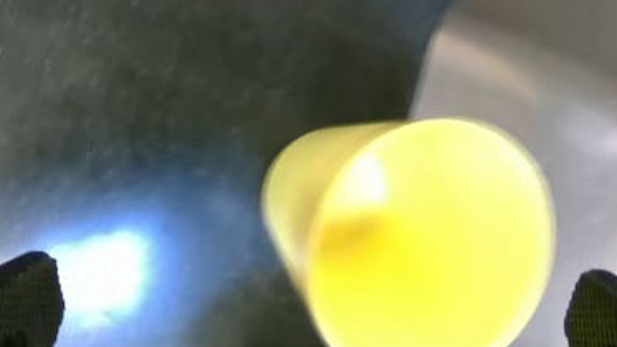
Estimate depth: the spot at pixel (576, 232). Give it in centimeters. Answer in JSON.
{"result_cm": 32}
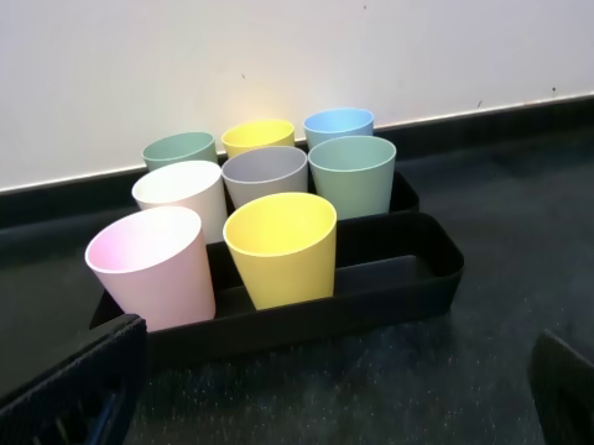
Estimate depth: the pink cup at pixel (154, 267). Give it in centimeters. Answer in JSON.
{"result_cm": 25}
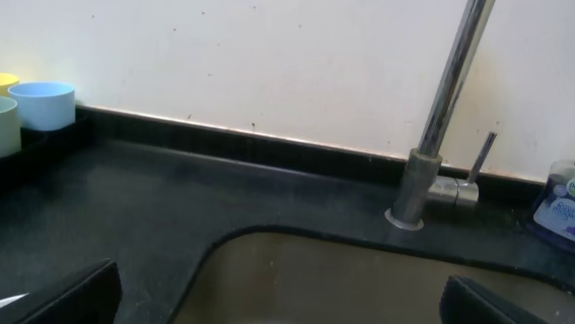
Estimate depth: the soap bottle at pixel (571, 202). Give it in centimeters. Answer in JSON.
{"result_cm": 42}
